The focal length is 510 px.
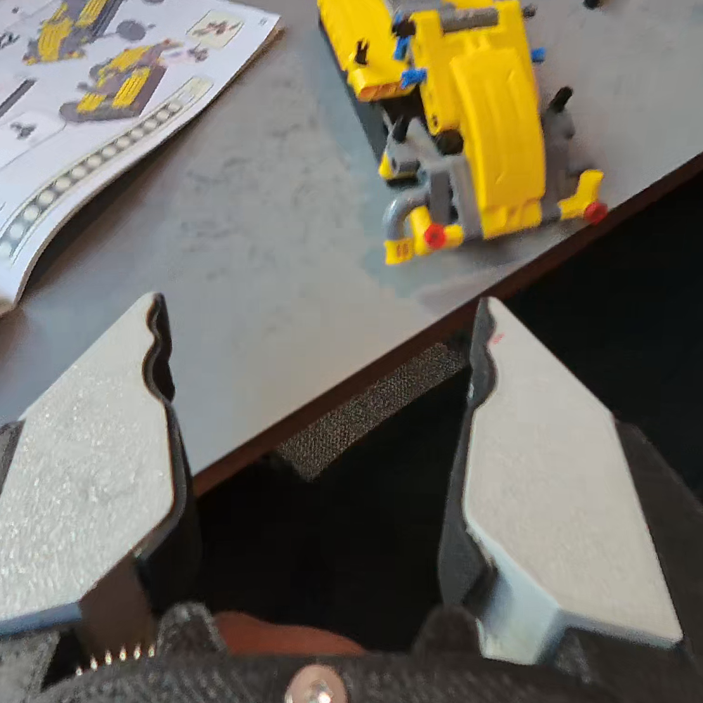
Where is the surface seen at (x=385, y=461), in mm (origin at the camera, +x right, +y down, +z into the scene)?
(20, 70, 331)

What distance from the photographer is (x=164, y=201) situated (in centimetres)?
20.1

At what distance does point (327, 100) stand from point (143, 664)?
234 millimetres

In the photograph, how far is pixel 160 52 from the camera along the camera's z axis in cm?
23.1

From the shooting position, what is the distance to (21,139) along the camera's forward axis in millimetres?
190

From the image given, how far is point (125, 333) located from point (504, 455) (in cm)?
8.0

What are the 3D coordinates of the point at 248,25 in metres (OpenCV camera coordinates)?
(-0.051, -0.157, 0.241)

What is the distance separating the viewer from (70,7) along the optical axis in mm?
237

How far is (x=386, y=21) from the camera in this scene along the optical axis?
0.685 ft

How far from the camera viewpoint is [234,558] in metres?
0.27

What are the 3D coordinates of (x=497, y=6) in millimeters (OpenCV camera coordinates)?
(50, -121, 180)

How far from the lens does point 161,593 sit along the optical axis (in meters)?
0.07

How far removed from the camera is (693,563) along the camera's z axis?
0.07 m

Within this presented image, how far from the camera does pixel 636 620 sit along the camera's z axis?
6.3 centimetres
